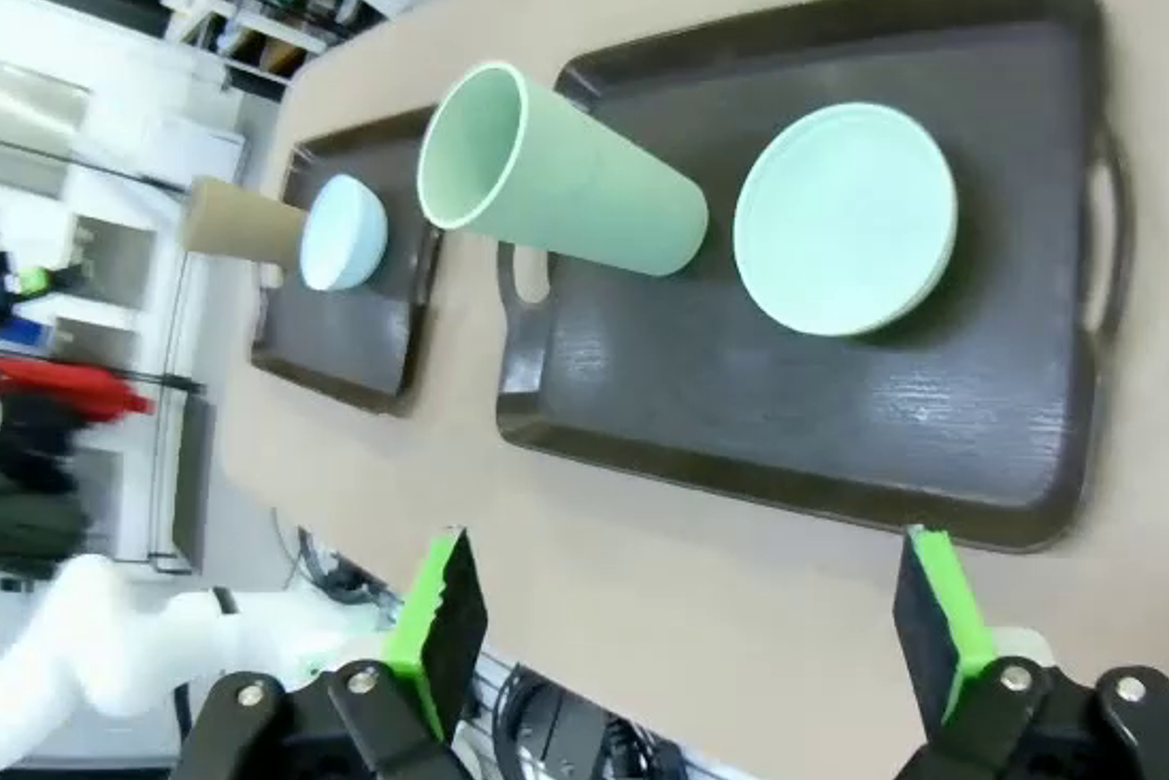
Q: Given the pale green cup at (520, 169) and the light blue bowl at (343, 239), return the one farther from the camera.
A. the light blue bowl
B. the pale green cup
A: A
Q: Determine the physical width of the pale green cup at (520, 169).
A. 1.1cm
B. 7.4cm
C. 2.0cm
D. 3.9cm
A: B
